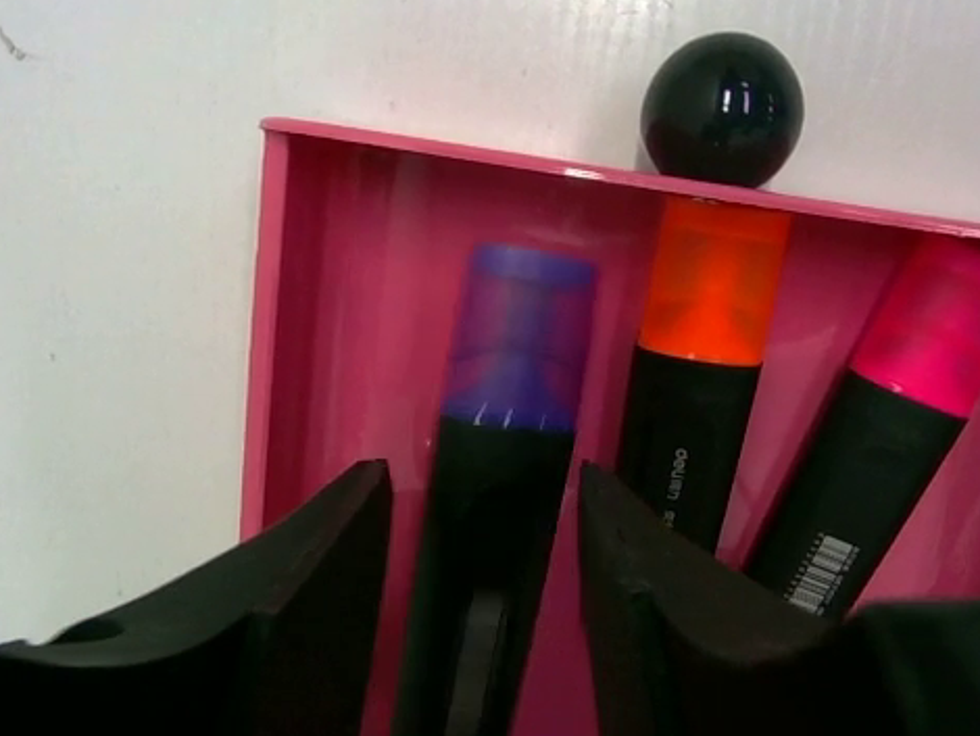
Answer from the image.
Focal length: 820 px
Query: My fingers vs the pink tray at (x=374, y=217): how far apart, left to right in inches?
Result: Something like 1.0in left.
Query: My fingers vs the pink highlighter at (x=935, y=340): how far apart, left to right in inches?
Result: Something like 3.7in right.
Query: My fingers vs the purple highlighter at (x=528, y=301): how far apart, left to right in inches?
Result: Something like 0.4in right.
Query: How far must I push the gripper forward so the fingertips line up with the purple highlighter at (x=528, y=301) in inches?
Result: Around 0.8in to go.
